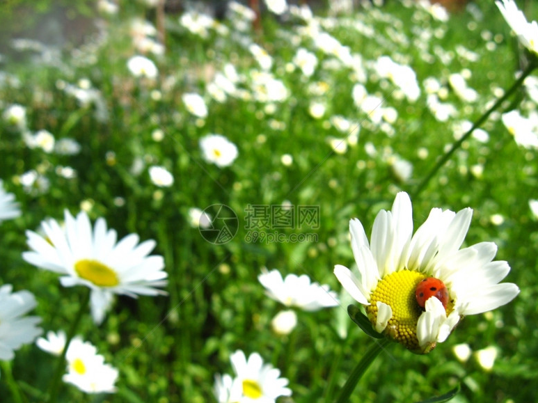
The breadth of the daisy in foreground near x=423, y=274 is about 3.5 centimeters.
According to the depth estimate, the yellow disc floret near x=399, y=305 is 13.8 centimeters from the camera.
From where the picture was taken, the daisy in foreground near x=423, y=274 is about 14.5 centimeters away.
